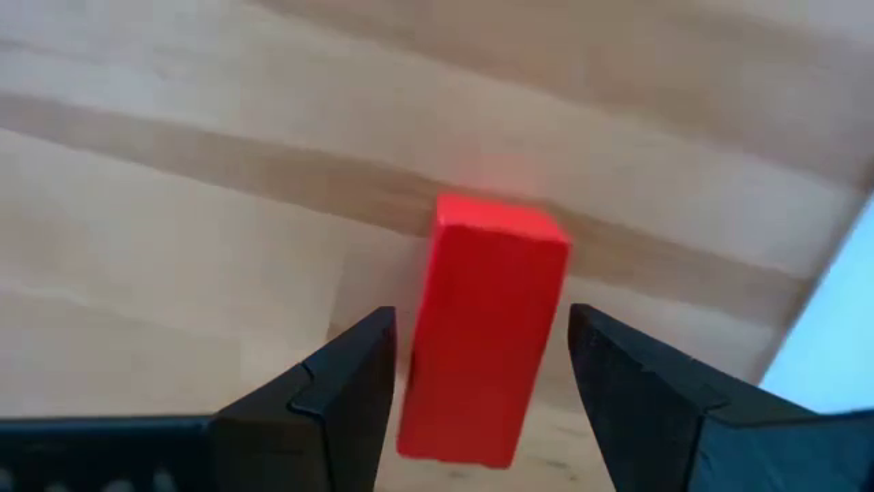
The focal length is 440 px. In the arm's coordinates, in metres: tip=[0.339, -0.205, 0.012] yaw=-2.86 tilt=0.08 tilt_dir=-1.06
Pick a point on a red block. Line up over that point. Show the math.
Red block: at (501, 246)
Going straight down, the gripper lands at: (488, 322)
Error right in the picture ≈ 0.001 m
Error up in the picture ≈ 0.023 m
Picture right, in the arm's axes = (cos(yaw), sin(yaw)) = (cos(-2.86), sin(-2.86)) = (-0.961, -0.278)
Picture up, in the arm's axes = (-sin(yaw), cos(yaw)) = (0.278, -0.961)
Move = error right * picture right + error up * picture up = 0.001 * (-0.961, -0.278) + 0.023 * (0.278, -0.961) = (0.005, -0.022) m
Target = tip + move = (0.339, -0.205) + (0.005, -0.022) = (0.344, -0.227) m
Distance to move = sqrt(0.005^2 + (-0.022)^2) = 0.023 m
Lined up before the move (within 0.02 m)? 0.023 >= 0.02, so no
